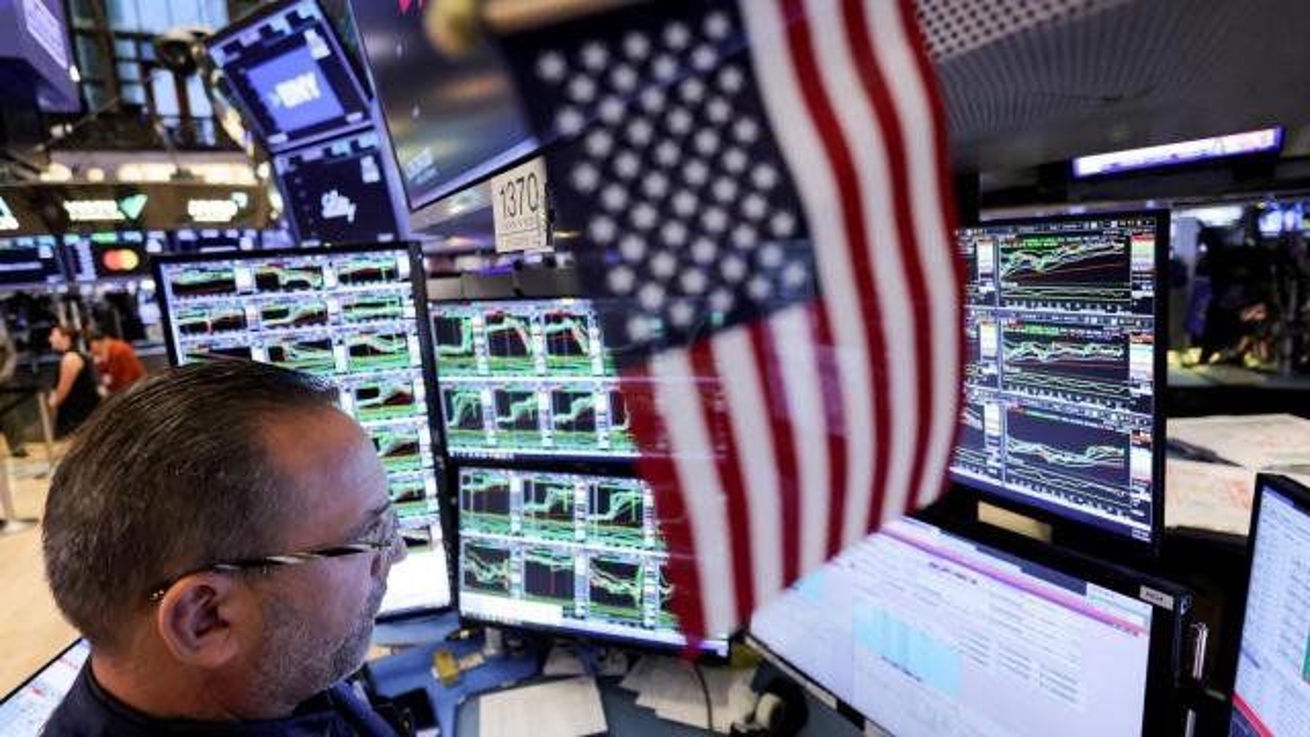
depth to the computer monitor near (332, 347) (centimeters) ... 87
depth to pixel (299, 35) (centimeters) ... 122
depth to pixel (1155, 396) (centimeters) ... 51
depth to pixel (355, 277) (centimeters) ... 87
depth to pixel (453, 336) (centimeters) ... 86
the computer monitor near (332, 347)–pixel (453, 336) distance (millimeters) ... 128
